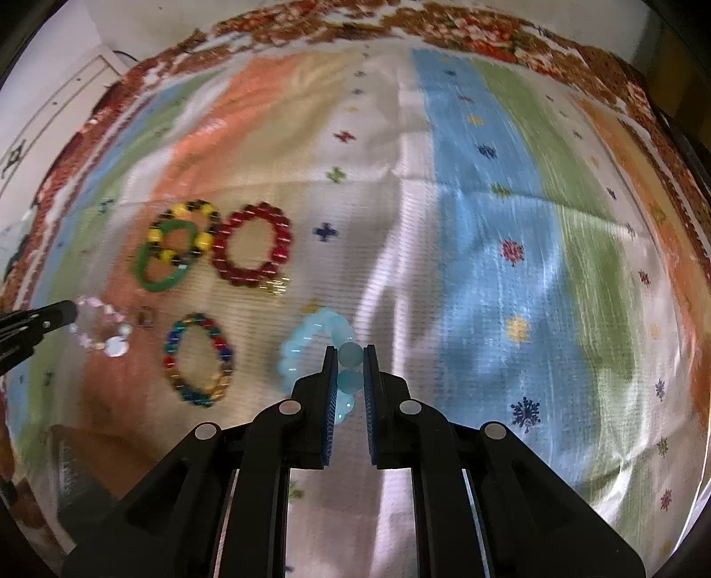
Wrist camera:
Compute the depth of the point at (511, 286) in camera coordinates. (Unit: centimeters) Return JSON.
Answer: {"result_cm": 17}
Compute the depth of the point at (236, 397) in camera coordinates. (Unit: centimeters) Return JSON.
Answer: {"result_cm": 15}
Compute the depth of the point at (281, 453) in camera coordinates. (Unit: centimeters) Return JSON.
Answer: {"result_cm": 6}
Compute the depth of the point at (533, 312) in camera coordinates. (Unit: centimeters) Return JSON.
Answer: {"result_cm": 16}
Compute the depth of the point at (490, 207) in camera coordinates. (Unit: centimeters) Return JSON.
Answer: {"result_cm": 19}
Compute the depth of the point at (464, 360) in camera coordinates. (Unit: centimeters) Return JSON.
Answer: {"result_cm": 15}
